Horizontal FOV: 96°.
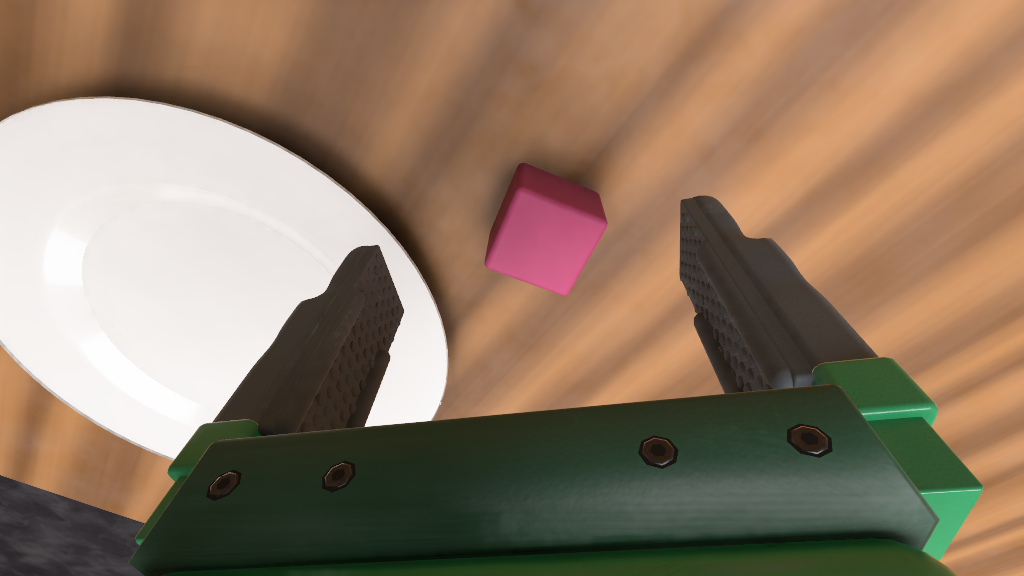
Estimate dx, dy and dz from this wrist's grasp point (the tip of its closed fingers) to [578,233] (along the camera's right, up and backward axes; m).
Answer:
(0.022, 0.014, -0.042)

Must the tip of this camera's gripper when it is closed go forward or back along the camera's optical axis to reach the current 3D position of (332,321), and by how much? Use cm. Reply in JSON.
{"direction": "back", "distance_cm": 3.5}

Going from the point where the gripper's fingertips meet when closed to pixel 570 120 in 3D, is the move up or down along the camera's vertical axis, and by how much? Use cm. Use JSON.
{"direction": "up", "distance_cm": 6.4}

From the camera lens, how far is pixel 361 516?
5.9 cm

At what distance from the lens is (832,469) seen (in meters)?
0.053

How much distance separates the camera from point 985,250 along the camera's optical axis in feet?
0.749

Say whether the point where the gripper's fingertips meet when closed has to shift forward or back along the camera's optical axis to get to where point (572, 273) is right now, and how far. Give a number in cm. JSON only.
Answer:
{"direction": "forward", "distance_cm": 5.3}

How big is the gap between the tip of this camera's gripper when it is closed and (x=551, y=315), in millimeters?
113

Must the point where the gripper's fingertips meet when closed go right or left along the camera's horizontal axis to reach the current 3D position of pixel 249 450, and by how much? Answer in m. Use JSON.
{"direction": "left", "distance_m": 0.046}

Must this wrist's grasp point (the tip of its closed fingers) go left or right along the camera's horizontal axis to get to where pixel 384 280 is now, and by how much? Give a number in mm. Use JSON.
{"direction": "left", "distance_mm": 48}

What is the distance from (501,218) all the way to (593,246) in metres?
0.041

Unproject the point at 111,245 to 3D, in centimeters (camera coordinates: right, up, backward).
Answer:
(-21.0, 2.2, -24.4)

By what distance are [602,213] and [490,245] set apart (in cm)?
5.0

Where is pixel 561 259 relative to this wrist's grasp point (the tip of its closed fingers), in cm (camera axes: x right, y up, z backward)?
(1.6, 0.3, -5.0)

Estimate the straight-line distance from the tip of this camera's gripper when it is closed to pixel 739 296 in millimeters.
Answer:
71

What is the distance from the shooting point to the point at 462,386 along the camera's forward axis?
0.297 meters

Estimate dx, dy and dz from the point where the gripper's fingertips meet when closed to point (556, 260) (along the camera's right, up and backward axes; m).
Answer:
(0.014, 0.003, -0.050)

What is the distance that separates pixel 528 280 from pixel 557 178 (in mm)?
48

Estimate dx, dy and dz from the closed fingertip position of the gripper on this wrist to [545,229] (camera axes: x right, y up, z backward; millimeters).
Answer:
(8, 15, -42)

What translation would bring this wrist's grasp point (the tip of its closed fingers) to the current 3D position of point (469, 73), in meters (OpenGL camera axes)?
(-0.024, 0.080, -0.041)
